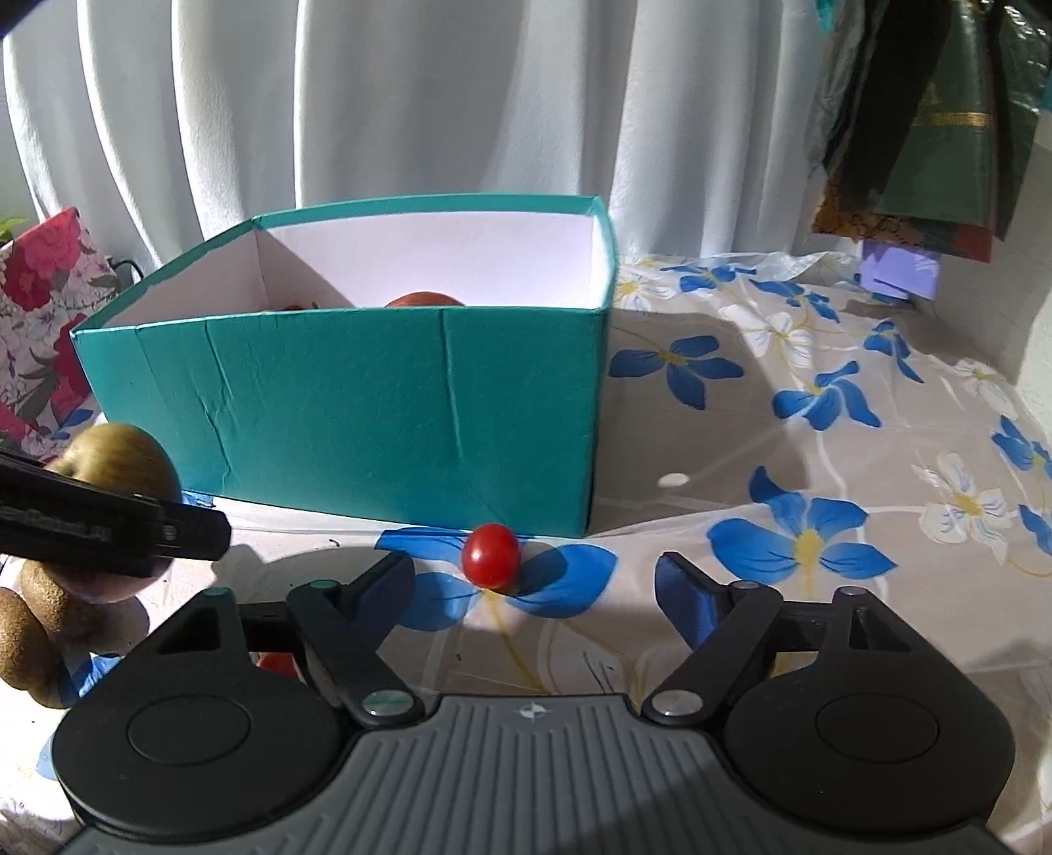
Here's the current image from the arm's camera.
[request] Is a left pan the correct fix for the blue-flowered cloth located at (x=822, y=461) being off-centre?
[reply] no
[request] From the camera's view, which of the two is not the rightmost: the loose cherry tomato located at (x=490, y=554) or the fruit located at (x=125, y=461)?
[reply] the fruit
[request] If the image were spun a whole turn in its own plane, would the loose cherry tomato located at (x=490, y=554) lie to the right or left of the fruit located at (x=125, y=461)?
[reply] right
